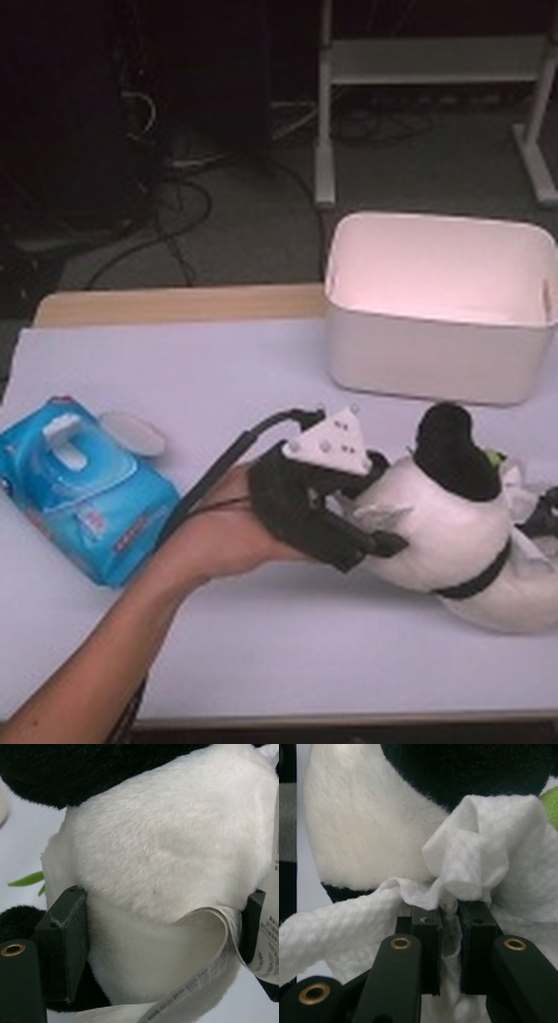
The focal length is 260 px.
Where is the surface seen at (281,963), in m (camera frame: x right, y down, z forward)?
(-0.046, 0.027, 0.086)

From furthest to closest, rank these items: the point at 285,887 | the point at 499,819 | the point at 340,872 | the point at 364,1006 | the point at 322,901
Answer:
the point at 285,887 → the point at 322,901 → the point at 340,872 → the point at 499,819 → the point at 364,1006

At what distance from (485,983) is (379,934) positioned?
43 millimetres

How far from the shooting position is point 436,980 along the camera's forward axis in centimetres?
7.7

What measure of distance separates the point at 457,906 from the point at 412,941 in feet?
0.091

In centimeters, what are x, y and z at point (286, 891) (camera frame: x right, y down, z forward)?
(-20.2, 1.3, 38.8)

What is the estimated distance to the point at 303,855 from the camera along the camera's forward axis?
317 millimetres

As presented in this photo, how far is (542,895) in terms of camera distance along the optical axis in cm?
9.0

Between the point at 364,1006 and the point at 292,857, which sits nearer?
the point at 364,1006

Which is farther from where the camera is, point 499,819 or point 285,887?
point 285,887

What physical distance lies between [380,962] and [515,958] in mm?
33

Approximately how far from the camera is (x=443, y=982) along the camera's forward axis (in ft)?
0.275

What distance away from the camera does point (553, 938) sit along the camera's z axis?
96 millimetres

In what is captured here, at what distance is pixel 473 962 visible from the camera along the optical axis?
0.249ft

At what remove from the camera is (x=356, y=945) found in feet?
0.316

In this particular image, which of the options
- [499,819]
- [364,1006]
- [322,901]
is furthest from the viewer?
[322,901]

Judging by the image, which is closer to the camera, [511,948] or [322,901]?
[511,948]

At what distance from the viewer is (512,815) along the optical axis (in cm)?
7.8

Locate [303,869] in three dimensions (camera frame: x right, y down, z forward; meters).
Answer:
(-0.138, -0.017, 0.303)

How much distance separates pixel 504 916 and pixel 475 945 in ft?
0.097

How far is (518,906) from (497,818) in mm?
36

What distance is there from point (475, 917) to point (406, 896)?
0.085 feet

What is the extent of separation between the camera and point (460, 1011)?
3.22 inches
